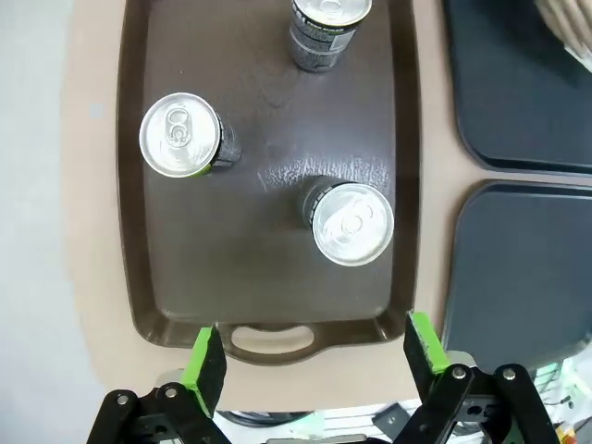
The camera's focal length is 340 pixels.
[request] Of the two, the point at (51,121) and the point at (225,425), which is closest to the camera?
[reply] the point at (51,121)
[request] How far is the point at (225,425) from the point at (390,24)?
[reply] around 649mm
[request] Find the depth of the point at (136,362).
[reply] around 350mm
